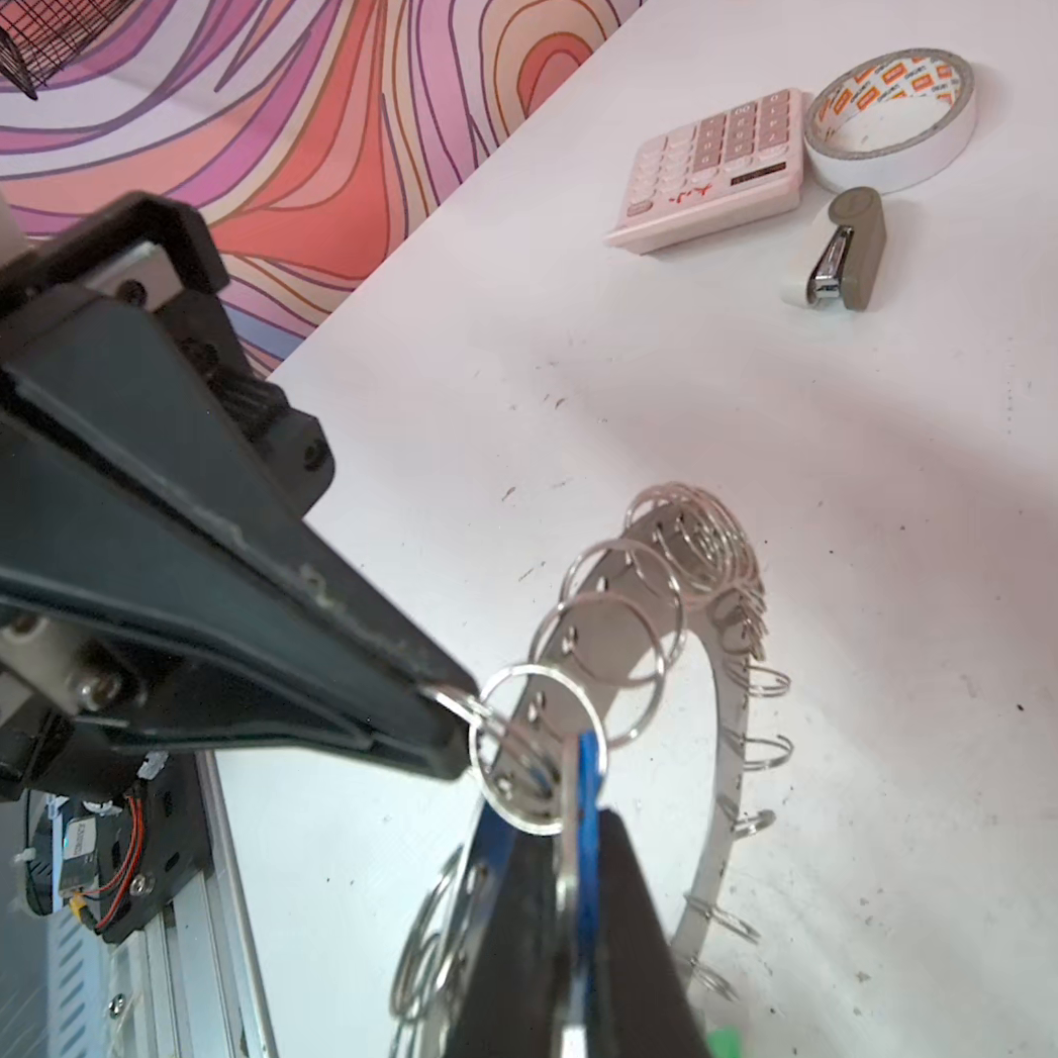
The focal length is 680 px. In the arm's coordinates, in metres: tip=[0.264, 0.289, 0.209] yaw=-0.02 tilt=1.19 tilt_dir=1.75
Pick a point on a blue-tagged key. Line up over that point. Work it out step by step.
Blue-tagged key: pixel (587, 852)
Spot straight below the gripper: (801, 965)
Gap right in the picture: about 0.011 m (measured in the arm's xy plane; from this camera angle, the point appears left of the landing spot)
Gap up in the picture: about -0.003 m
Picture right, in the arm's axes = (cos(yaw), sin(yaw)) = (cos(-0.02), sin(-0.02)) = (1.000, -0.020)
Picture up, in the arm's axes = (-sin(yaw), cos(yaw)) = (0.020, 1.000)
Move = gap right * picture right + gap up * picture up = 0.011 * (1.000, -0.020) + (-0.003) * (0.020, 1.000) = (0.011, -0.003) m
Goal = tip + move = (0.264, 0.289) + (0.011, -0.003) = (0.275, 0.286) m
Distance to move = sqrt(0.011^2 + (-0.003)^2) = 0.011 m
Lined up before the move (within 0.02 m)? 0.011 < 0.02, so yes
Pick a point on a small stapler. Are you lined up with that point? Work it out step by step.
Small stapler: pixel (848, 243)
Spot straight below the gripper: (801, 965)
Gap right in the picture: about 0.097 m
Gap up in the picture: about 0.288 m
Picture right, in the arm's axes = (cos(yaw), sin(yaw)) = (cos(-0.02), sin(-0.02)) = (1.000, -0.020)
Picture up, in the arm's axes = (-sin(yaw), cos(yaw)) = (0.020, 1.000)
Move = gap right * picture right + gap up * picture up = 0.097 * (1.000, -0.020) + 0.288 * (0.020, 1.000) = (0.103, 0.286) m
Goal = tip + move = (0.264, 0.289) + (0.103, 0.286) = (0.367, 0.575) m
Distance to move = sqrt(0.103^2 + 0.286^2) = 0.304 m
Lined up (within 0.02 m)? 0.304 >= 0.02, so no
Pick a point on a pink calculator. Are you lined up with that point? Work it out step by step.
Pink calculator: pixel (711, 165)
Spot straight below the gripper: (801, 965)
Gap right in the picture: about 0.043 m (measured in the arm's xy plane; from this camera angle, the point appears left of the landing spot)
Gap up in the picture: about 0.400 m
Picture right, in the arm's axes = (cos(yaw), sin(yaw)) = (cos(-0.02), sin(-0.02)) = (1.000, -0.020)
Picture up, in the arm's axes = (-sin(yaw), cos(yaw)) = (0.020, 1.000)
Move = gap right * picture right + gap up * picture up = 0.043 * (1.000, -0.020) + 0.400 * (0.020, 1.000) = (0.051, 0.399) m
Goal = tip + move = (0.264, 0.289) + (0.051, 0.399) = (0.315, 0.688) m
Distance to move = sqrt(0.051^2 + 0.399^2) = 0.402 m
Lined up (within 0.02 m)? 0.402 >= 0.02, so no
